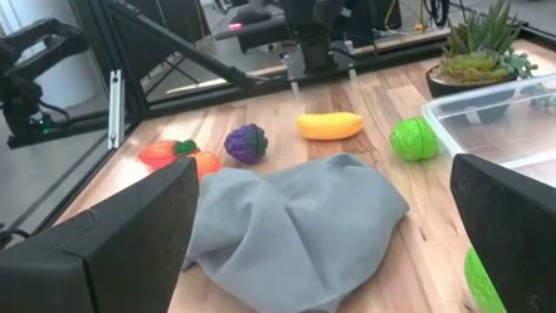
### Which is nearer to the fingers' tips: the banana near (320,127) or the green ball near (413,140)?
the green ball

